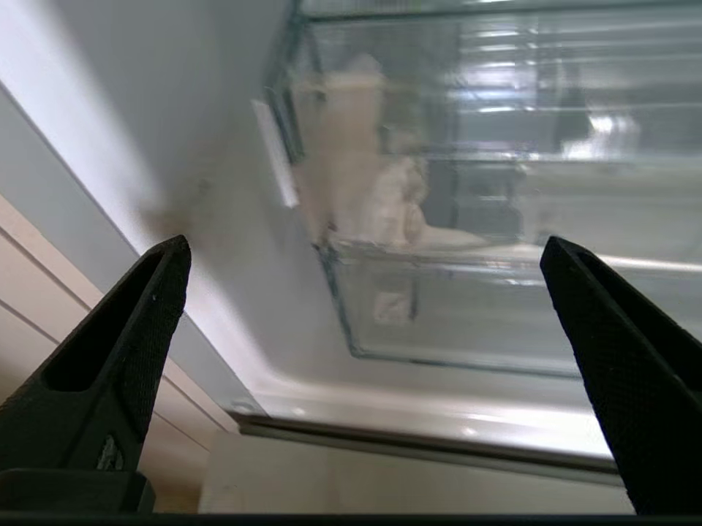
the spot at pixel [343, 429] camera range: 0.245 m
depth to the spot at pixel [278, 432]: 0.252 m
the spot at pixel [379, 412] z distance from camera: 0.237 m
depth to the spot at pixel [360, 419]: 0.240 m
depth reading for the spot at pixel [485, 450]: 0.239 m
